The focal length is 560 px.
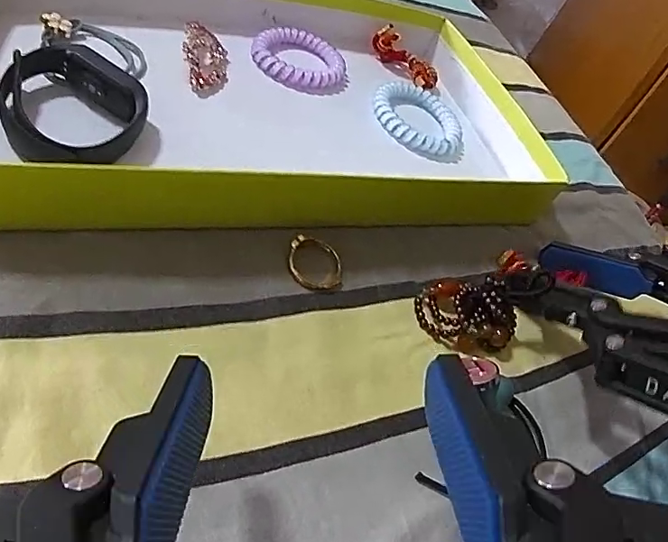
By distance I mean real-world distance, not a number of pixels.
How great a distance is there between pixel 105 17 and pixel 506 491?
281 millimetres

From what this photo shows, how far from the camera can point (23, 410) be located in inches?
5.41

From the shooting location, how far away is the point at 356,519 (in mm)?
159

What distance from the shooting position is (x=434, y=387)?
0.12 metres

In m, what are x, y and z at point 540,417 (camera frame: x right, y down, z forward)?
(0.083, 0.060, 0.208)

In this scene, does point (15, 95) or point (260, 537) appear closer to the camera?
point (260, 537)

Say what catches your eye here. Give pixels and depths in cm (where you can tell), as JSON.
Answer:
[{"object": "gold ring", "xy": [313, 264]}, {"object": "purple coil tie", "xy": [299, 57]}, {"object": "black band", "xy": [71, 108]}, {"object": "yellow-green tray", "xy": [237, 201], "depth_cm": 19.1}]

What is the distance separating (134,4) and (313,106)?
11.2 centimetres

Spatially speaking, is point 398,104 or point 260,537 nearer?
point 260,537

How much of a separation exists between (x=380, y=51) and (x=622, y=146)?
787mm

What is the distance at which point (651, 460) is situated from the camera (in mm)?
216

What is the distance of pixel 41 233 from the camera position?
0.17m

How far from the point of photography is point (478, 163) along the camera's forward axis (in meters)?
0.30

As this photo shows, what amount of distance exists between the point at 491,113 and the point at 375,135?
8.2cm

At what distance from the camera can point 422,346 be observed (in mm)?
210

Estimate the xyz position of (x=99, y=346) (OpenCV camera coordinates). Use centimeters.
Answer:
(-7.2, 2.4, 15.9)

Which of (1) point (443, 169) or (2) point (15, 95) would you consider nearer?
(2) point (15, 95)

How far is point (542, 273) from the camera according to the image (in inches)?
8.83
